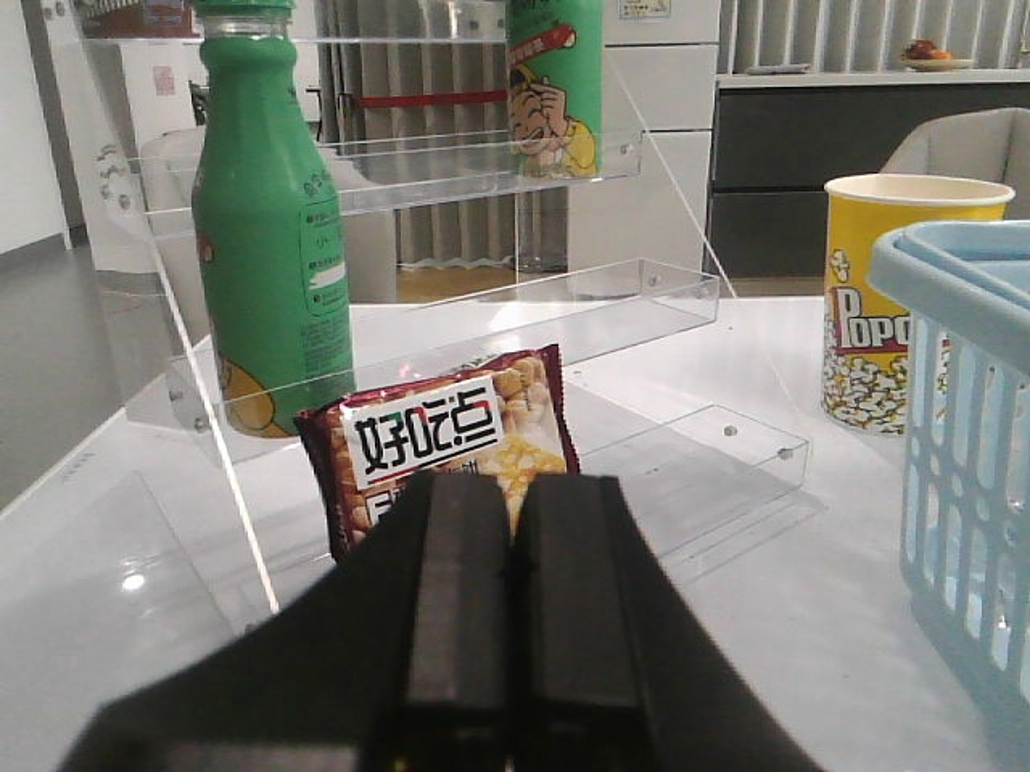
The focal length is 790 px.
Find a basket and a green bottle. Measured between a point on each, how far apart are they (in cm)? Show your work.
Basket: at (966, 404), depth ≈ 32.8 cm
Green bottle: at (276, 242), depth ≈ 35.1 cm
Difference across the image ≈ 30.0 cm
Depth difference = 35.1 − 32.8 = 2.3 cm
Total distance = √(difference across the image² + depth difference²) = √(30.0² + 2.3²) = 30.1 cm
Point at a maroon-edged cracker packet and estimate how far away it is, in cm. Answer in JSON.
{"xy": [443, 443], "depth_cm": 37.2}
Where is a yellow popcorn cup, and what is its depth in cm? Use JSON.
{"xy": [894, 296], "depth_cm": 33.6}
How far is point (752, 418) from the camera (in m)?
0.622
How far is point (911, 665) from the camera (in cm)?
36.9
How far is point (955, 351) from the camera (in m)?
0.318
